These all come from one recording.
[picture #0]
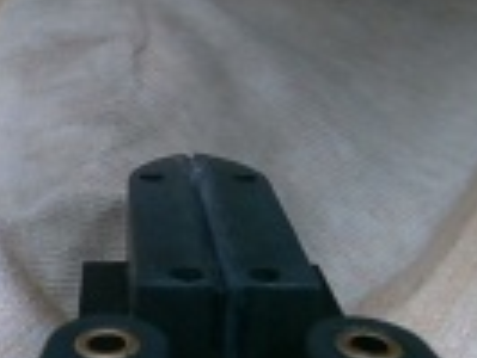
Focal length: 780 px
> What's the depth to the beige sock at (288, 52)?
0.124 m
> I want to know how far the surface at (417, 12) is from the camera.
0.134 m
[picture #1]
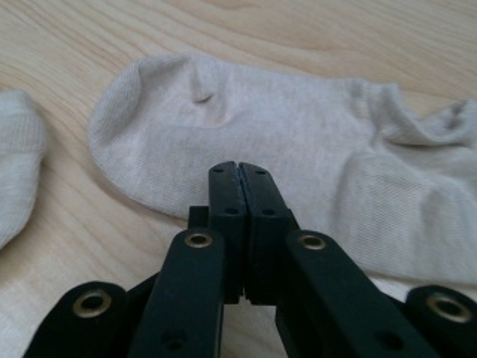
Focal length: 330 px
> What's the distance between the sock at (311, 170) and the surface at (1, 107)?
0.116 m
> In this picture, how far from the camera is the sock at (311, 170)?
0.127 m
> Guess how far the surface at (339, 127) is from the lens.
0.139 m
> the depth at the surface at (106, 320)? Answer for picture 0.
0.072 m
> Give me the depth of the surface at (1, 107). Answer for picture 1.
0.109 m
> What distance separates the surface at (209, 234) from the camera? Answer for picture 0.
0.086 m
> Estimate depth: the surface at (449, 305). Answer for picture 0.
0.119 m
